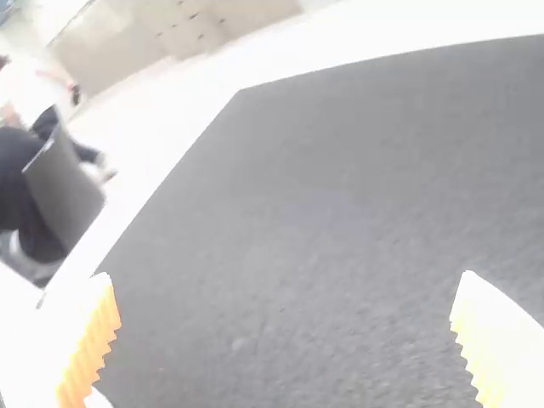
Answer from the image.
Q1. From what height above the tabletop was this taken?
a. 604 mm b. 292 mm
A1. b

